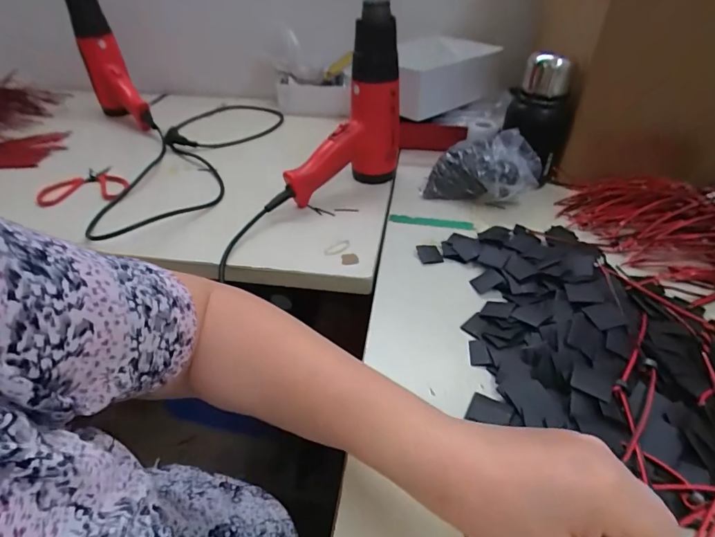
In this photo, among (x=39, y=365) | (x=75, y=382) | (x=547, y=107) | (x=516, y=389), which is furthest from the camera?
(x=547, y=107)

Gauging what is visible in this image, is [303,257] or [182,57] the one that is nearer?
[303,257]

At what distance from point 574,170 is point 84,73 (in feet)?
3.240

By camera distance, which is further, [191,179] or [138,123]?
[138,123]

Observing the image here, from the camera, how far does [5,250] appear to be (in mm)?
198

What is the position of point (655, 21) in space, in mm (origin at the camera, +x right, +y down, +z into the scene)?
(356, -295, 505)

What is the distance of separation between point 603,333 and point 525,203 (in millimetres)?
255

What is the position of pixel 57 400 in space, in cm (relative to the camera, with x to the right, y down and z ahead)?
(-14.6, 6.4, 20.6)

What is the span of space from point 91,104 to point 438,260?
0.861 metres

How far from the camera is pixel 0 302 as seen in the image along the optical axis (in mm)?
189

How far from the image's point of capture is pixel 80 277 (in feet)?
0.747

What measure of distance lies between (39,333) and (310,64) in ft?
2.702

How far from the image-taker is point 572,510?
0.192 meters

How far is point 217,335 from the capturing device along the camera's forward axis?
1.048ft

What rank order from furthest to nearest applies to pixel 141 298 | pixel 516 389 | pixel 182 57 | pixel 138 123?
pixel 182 57, pixel 138 123, pixel 516 389, pixel 141 298

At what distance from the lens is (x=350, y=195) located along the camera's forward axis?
0.630 metres

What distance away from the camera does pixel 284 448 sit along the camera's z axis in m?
1.127

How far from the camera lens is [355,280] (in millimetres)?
489

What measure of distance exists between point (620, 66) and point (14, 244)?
0.657 meters

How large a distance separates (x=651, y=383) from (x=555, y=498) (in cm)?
21.2

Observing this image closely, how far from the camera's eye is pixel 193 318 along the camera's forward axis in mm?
292

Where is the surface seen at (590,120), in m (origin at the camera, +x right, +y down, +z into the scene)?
(0.328, -0.208, 0.595)

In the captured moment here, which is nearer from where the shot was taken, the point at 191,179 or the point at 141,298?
the point at 141,298
